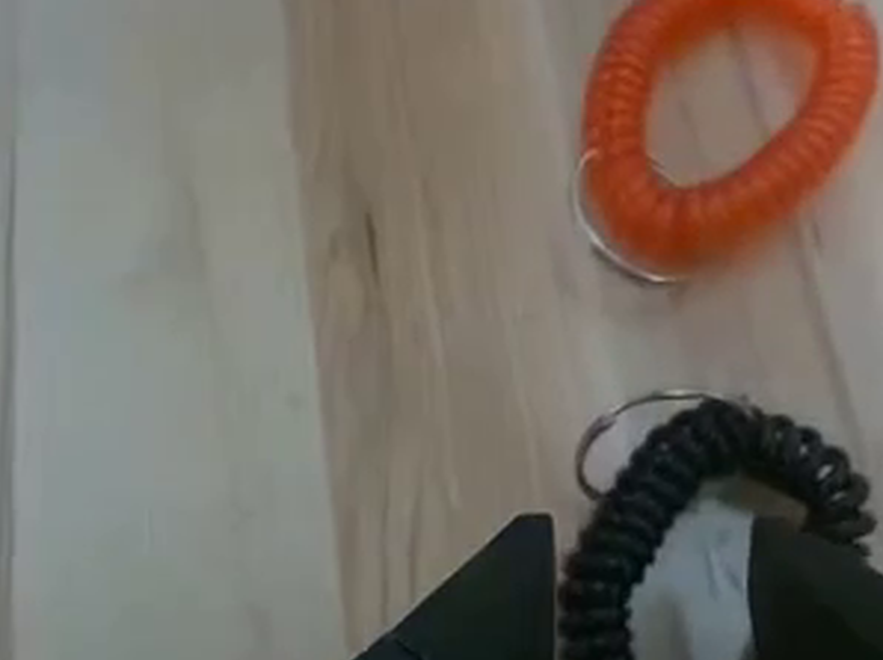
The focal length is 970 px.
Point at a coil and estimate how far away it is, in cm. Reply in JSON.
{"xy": [680, 226], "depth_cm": 14.4}
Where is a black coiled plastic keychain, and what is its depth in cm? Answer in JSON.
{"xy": [718, 439], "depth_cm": 13.3}
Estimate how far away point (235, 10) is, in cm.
16.1
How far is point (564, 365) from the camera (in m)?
0.14
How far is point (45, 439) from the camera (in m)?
0.13
